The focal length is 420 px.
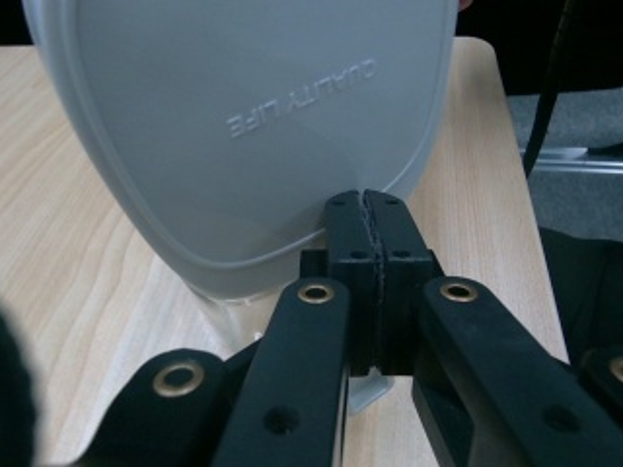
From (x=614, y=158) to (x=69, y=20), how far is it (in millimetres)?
1383

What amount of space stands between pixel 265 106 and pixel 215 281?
1.96 inches

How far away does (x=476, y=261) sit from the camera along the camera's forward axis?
8.78 inches

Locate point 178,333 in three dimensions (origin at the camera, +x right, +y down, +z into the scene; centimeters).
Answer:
(-6.7, 5.0, 21.6)

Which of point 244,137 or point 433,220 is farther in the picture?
point 433,220

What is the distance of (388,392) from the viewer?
0.604ft

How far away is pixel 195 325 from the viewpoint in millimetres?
218

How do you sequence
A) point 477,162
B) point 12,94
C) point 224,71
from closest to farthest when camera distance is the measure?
1. point 224,71
2. point 477,162
3. point 12,94

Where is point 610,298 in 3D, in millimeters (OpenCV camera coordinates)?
(213, 46, 289)

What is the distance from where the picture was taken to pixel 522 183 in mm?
255

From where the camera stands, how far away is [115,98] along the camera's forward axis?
8.6cm

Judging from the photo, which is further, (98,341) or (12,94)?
(12,94)

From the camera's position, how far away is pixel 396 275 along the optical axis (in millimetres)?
85

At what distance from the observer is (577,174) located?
1117mm

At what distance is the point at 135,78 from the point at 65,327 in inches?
7.34

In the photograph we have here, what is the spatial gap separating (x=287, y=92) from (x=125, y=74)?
0.039 meters

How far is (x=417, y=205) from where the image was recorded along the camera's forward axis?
254 millimetres

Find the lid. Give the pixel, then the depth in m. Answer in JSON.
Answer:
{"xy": [240, 125], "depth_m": 0.105}
